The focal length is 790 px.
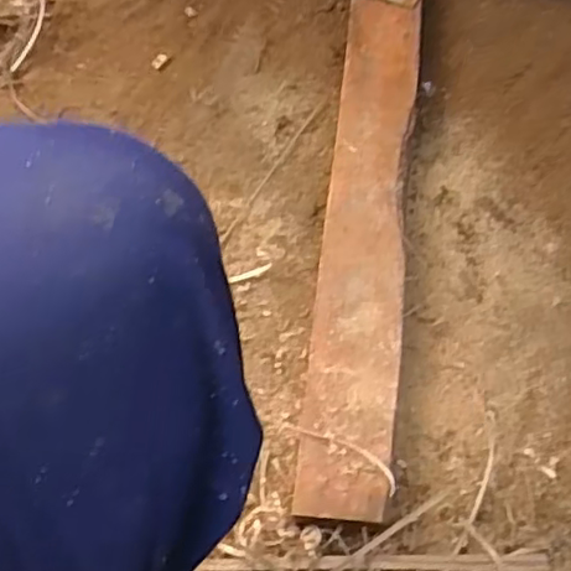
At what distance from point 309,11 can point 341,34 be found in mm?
57

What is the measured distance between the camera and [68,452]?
0.29 meters

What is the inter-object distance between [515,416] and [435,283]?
0.16 metres

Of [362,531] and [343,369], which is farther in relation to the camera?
[343,369]

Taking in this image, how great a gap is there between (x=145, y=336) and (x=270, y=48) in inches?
28.73

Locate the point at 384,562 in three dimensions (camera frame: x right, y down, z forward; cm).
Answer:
(8.4, 23.4, 65.1)

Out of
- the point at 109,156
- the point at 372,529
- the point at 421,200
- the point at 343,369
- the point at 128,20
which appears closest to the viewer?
the point at 109,156

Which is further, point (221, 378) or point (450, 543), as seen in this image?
point (450, 543)

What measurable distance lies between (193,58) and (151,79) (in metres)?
0.06

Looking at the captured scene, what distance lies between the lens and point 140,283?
307mm

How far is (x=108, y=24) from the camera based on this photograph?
3.188 feet

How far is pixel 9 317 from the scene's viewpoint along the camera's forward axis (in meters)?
0.29

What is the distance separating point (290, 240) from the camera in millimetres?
835

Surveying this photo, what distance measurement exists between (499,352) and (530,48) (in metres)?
0.43

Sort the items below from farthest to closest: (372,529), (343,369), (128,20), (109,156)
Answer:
(128,20)
(343,369)
(372,529)
(109,156)

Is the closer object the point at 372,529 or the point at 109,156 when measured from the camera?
the point at 109,156

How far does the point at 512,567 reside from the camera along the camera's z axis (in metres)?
0.63

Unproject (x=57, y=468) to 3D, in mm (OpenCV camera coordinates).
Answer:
(-85, 69, 293)

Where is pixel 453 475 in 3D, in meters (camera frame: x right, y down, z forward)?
(0.155, 0.174, 0.710)

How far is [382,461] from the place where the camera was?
2.226ft

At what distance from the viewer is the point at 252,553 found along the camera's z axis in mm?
662

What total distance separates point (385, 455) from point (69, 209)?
0.45 meters

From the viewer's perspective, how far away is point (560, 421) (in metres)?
0.73
